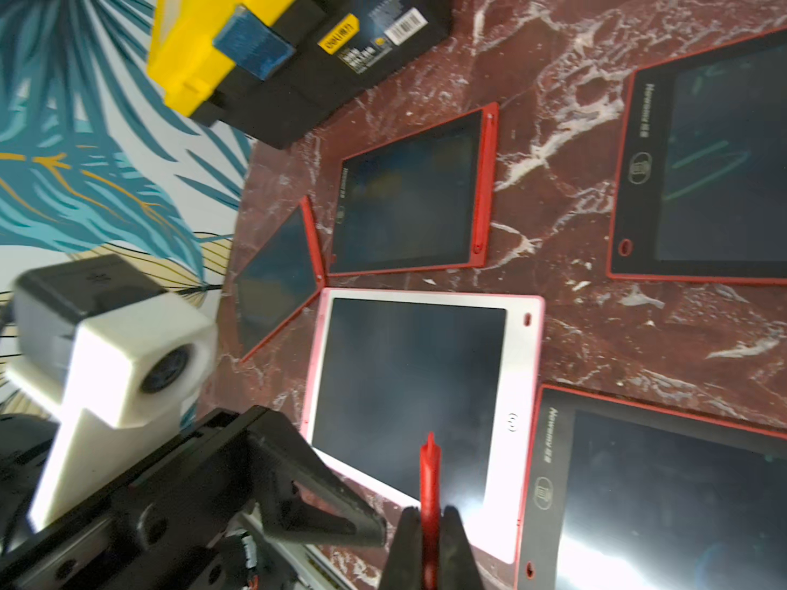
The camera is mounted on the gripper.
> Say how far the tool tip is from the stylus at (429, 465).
2.1 centimetres from the fingertips.
